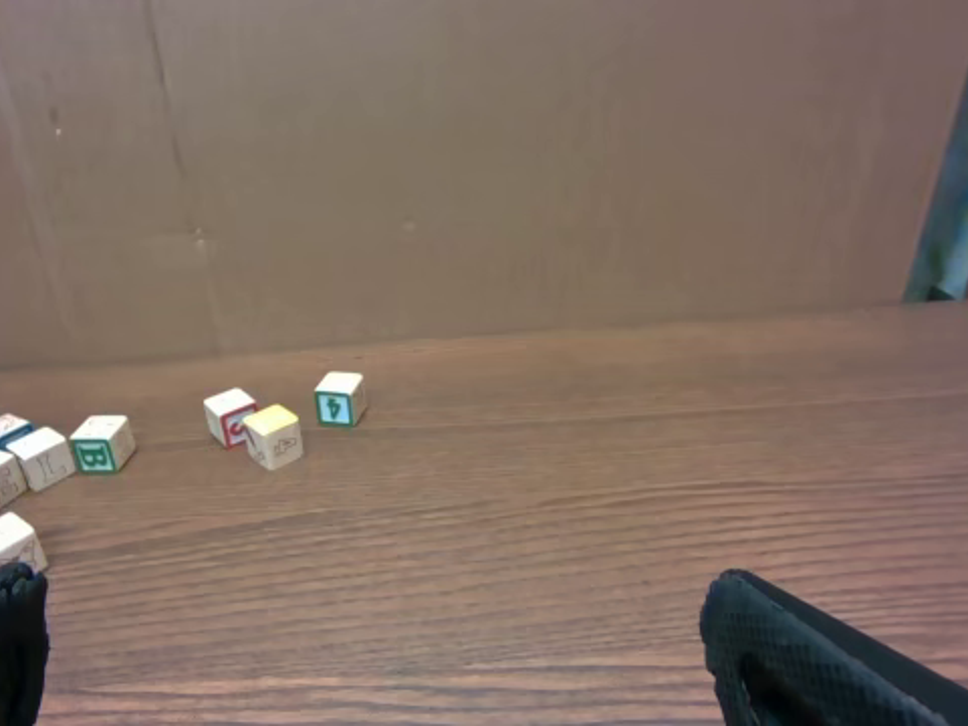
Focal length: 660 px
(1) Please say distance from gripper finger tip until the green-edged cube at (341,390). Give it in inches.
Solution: 15.6
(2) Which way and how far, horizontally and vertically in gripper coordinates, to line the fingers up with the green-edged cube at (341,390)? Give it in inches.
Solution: 1.6 to the left and 6.0 down
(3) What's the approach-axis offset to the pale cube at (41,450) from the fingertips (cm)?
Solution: 30.8
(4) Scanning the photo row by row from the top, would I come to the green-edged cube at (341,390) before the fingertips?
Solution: yep
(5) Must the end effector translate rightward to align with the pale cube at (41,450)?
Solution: nope
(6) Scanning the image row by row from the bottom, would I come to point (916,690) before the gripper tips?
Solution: yep
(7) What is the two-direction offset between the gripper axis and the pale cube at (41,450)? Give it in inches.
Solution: 9.6 to the left and 6.8 down
